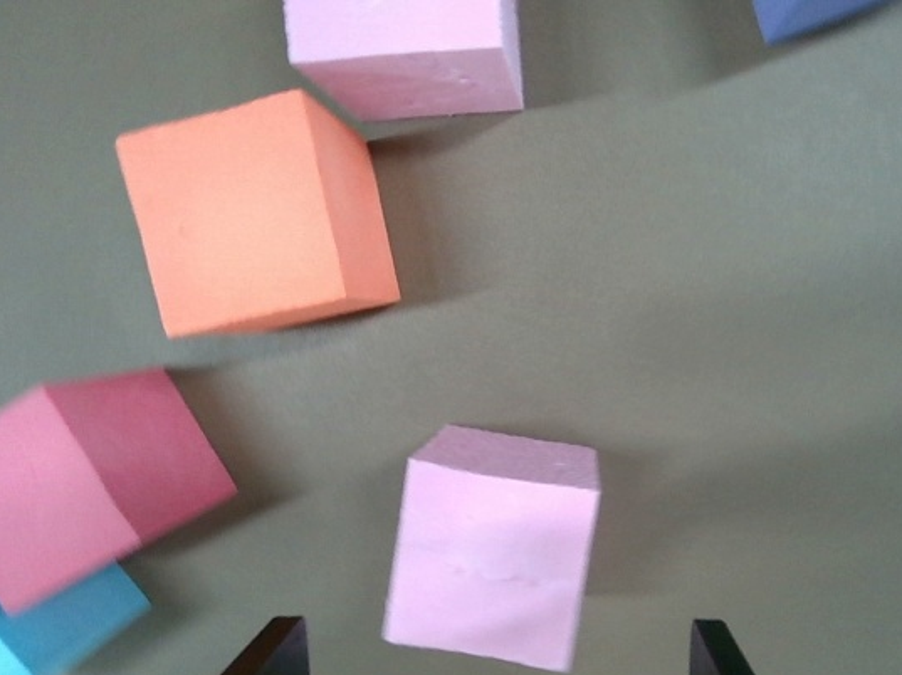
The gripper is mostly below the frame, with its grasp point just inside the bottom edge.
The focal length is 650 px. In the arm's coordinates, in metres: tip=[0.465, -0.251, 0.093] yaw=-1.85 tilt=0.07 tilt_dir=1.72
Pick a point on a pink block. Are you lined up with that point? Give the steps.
Pink block: at (498, 516)
Where the gripper would land: (516, 590)
Offset right in the picture: about -0.005 m
Offset up in the picture: about 0.024 m
Picture right, in the arm's axes = (cos(yaw), sin(yaw)) = (cos(-1.85), sin(-1.85)) = (-0.276, -0.961)
Picture up, in the arm's axes = (-sin(yaw), cos(yaw)) = (0.961, -0.276)
Move = offset right * picture right + offset up * picture up = -0.005 * (-0.276, -0.961) + 0.024 * (0.961, -0.276) = (0.024, -0.002) m
New position = tip + move = (0.465, -0.251) + (0.024, -0.002) = (0.489, -0.253) m
Distance to move = sqrt(0.024^2 + (-0.002)^2) = 0.024 m
Lined up (within 0.02 m)? 0.024 >= 0.02, so no
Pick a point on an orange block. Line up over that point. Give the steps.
Orange block: at (256, 200)
Where the gripper would land: (516, 590)
Offset right in the picture: about -0.074 m
Offset up in the picture: about 0.121 m
Picture right, in the arm's axes = (cos(yaw), sin(yaw)) = (cos(-1.85), sin(-1.85)) = (-0.276, -0.961)
Picture up, in the arm's axes = (-sin(yaw), cos(yaw)) = (0.961, -0.276)
Move = offset right * picture right + offset up * picture up = -0.074 * (-0.276, -0.961) + 0.121 * (0.961, -0.276) = (0.137, 0.038) m
New position = tip + move = (0.465, -0.251) + (0.137, 0.038) = (0.602, -0.213) m
Distance to move = sqrt(0.137^2 + 0.038^2) = 0.142 m
Lined up before moving (within 0.02 m)? 0.142 >= 0.02, so no
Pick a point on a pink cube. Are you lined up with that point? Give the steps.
Pink cube: at (106, 460)
Where the gripper would land: (516, 590)
Offset right in the picture: about -0.137 m
Offset up in the picture: about 0.041 m
Picture right, in the arm's axes = (cos(yaw), sin(yaw)) = (cos(-1.85), sin(-1.85)) = (-0.276, -0.961)
Picture up, in the arm's axes = (-sin(yaw), cos(yaw)) = (0.961, -0.276)
Move = offset right * picture right + offset up * picture up = -0.137 * (-0.276, -0.961) + 0.041 * (0.961, -0.276) = (0.077, 0.120) m
New position = tip + move = (0.465, -0.251) + (0.077, 0.120) = (0.542, -0.131) m
Distance to move = sqrt(0.077^2 + 0.120^2) = 0.143 m
Lined up (within 0.02 m)? 0.143 >= 0.02, so no
